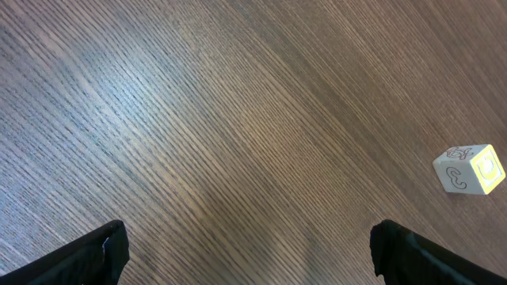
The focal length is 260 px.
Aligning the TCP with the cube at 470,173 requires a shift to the right.
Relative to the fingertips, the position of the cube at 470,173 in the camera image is higher.
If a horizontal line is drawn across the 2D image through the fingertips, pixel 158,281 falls below it.
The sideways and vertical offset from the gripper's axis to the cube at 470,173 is 167 mm to the right and 35 mm down.
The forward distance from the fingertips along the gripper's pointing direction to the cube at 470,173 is 95 mm.
